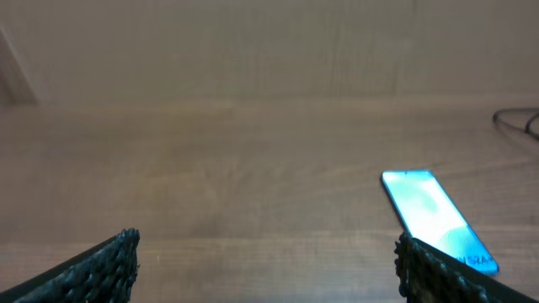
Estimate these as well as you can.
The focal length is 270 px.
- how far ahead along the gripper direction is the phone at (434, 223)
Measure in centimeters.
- 18.7 centimetres
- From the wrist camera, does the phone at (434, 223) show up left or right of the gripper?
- right
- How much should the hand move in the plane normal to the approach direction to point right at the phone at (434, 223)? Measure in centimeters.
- 20.0 centimetres to the right / 15.0 centimetres down
